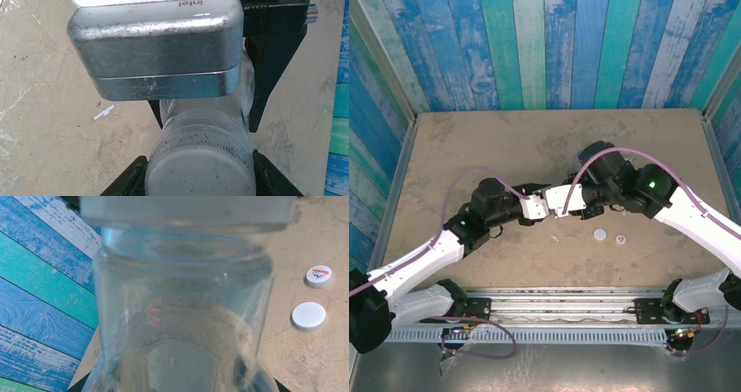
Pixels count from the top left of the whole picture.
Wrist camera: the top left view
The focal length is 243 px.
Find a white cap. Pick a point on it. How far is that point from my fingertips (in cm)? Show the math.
Where the fingertips would meet: at (201, 167), depth ≈ 9.6 cm
White cap: at (201, 188), depth ≈ 7.9 cm
Forward = object depth − fingertip depth = 7.9 − 9.6 = -1.7 cm
Right of the fingertips ≈ 0.0 cm
Down from the fingertips ≈ 0.1 cm
Distance = √(forward² + right² + down²) = √((-1.7)² + 0.0² + 0.1²) = 1.7 cm
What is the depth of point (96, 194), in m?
0.327
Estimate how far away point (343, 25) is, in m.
0.695
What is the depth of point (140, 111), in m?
0.366
